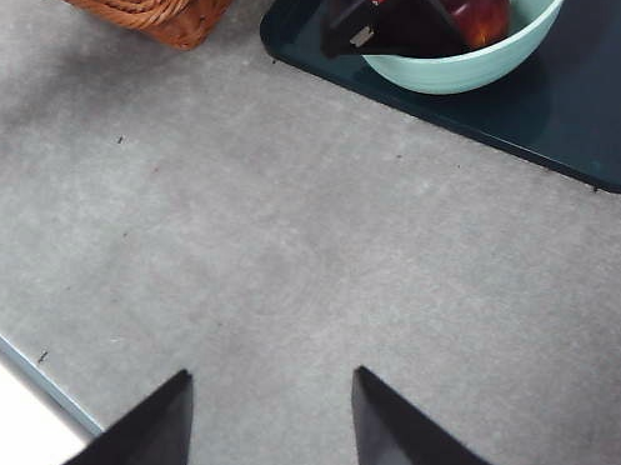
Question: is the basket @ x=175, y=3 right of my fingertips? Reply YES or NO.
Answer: NO

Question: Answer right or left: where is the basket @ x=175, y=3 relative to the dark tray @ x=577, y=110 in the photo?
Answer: left

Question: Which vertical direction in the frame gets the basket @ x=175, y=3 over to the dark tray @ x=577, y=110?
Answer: down

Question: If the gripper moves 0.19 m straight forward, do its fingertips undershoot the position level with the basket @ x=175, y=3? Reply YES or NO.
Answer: YES

